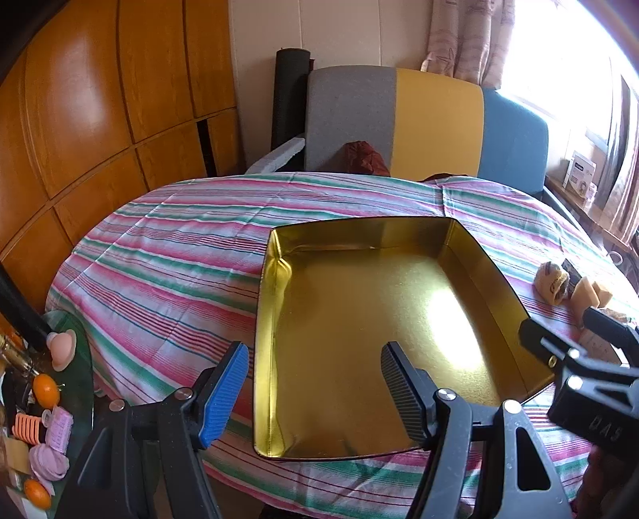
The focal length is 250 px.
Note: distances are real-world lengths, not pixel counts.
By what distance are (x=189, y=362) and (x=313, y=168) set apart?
39.20 inches

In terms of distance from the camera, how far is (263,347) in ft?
0.699

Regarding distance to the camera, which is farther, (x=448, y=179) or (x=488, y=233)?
(x=448, y=179)

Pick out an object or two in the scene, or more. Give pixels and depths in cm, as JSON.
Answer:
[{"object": "table", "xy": [160, 256], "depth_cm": 38.4}, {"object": "tin", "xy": [485, 276], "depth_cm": 26.2}]

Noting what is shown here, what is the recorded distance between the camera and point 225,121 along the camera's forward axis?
106.9cm

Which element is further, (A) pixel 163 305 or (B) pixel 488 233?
(B) pixel 488 233

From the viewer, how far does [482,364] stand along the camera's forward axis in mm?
212

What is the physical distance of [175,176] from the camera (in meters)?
0.891

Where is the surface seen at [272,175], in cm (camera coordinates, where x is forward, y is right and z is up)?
(57.5, -10.6, 25.8)

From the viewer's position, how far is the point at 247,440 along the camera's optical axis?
0.588 ft

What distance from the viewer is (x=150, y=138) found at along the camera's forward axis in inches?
27.02

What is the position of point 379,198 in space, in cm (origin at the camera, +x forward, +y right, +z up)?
(47.3, 13.4, 16.3)

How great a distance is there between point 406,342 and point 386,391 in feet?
0.202

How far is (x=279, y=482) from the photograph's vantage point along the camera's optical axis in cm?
15.3

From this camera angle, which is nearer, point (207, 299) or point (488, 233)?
point (207, 299)

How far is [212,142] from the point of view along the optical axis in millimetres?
1012

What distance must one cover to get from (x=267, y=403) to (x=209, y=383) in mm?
136

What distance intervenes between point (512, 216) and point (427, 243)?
30.2cm
